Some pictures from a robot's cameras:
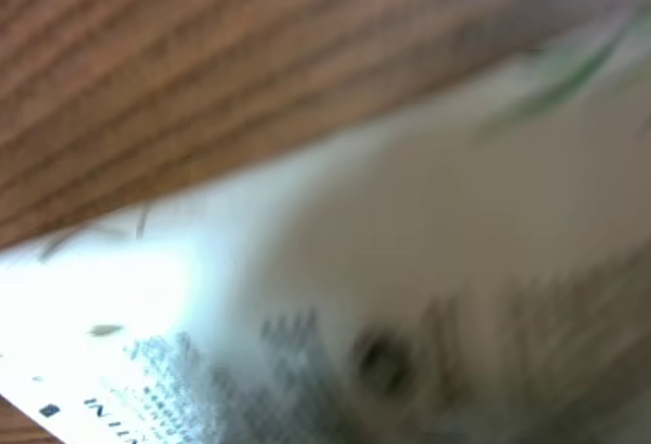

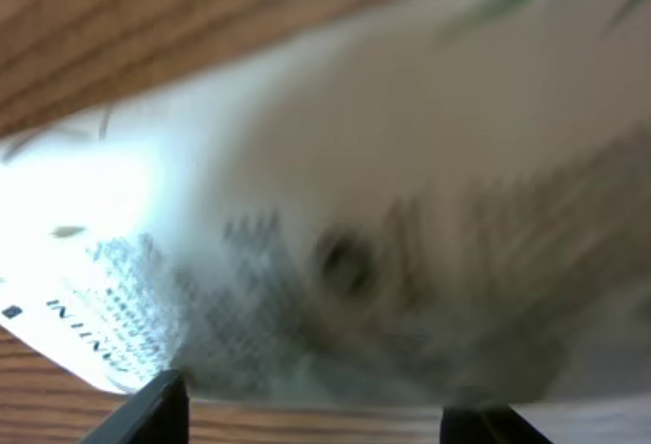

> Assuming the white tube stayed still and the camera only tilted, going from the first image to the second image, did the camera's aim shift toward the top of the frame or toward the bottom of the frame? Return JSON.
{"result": "toward the bottom of the frame"}
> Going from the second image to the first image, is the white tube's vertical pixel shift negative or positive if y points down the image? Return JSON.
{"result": "positive"}
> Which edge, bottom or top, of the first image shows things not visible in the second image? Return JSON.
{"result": "top"}
